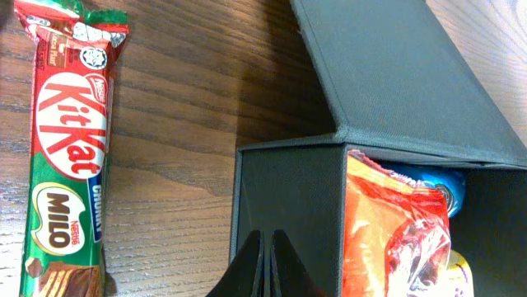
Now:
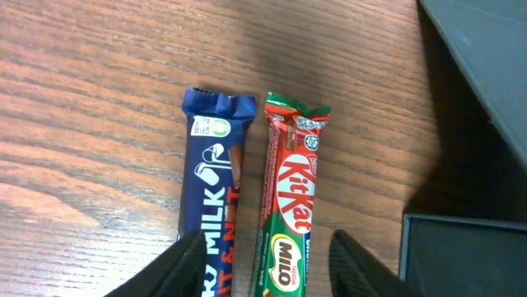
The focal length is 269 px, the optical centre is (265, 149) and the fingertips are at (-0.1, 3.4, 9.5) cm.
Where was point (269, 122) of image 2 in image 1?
[24, 27]
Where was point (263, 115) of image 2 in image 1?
[14, 16]
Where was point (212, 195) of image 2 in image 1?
out of view
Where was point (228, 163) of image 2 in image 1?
out of view
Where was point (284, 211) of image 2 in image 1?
[52, 151]
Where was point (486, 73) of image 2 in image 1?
out of view
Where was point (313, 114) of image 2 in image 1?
[97, 20]
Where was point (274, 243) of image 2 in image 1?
[38, 196]
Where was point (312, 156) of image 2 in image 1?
[95, 76]
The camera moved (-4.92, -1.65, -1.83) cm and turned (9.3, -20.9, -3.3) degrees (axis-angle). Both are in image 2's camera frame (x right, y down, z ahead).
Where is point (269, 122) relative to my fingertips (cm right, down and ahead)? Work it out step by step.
Match in image 1: (24, 27)
Lens distortion: small
With the camera's turn undone = (24, 27) rotated by (-9.3, 20.9, 3.3) degrees = (173, 87)
Parallax in x = 173 - 269 = -96 px
Pixels from centre = 173 - 265 = -92 px
Depth = (focal length · move right - pixels from centre · move ahead) / parallax = (269 · (-4.92) - (-92) · (-1.83)) / (-96) = (-1323.48 - 168.36) / (-96) = -1491.84 / (-96) = 15.5 cm
Right of the camera = (x - centre x) · depth / focal length = (269 - 265) · 15.5 / 269 = 0.2 cm
Down from the camera = (y - centre y) · depth / focal length = (122 - 149) · 15.5 / 269 = -1.6 cm
Offset = (right, down, depth) - fingertips = (0.2, -1.6, 15.5) - (-0.1, 3.4, 9.5) = (0.3, -5.0, 6.0) cm
If I closed now, would that point be between the fingertips? no
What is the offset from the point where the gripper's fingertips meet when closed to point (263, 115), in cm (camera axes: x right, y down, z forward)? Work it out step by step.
Match in image 1: (14, 16)
Lens distortion: small
With the camera's turn undone = (14, 16) rotated by (-9.3, 20.9, 3.3) degrees = (168, 79)
Parallax in x = 168 - 263 = -95 px
Pixels from centre = 168 - 265 = -97 px
Depth = (focal length · move right - pixels from centre · move ahead) / parallax = (269 · (-4.92) - (-97) · (-1.83)) / (-95) = (-1323.48 - 177.51) / (-95) = -1500.99 / (-95) = 15.8 cm
Right of the camera = (x - centre x) · depth / focal length = (263 - 265) · 15.8 / 269 = -0.1 cm
Down from the camera = (y - centre y) · depth / focal length = (115 - 149) · 15.8 / 269 = -2.0 cm
Offset = (right, down, depth) - fingertips = (-0.1, -2.0, 15.8) - (-0.1, 3.4, 9.5) = (0.0, -5.4, 6.3) cm
If I closed now, would that point be between the fingertips? no
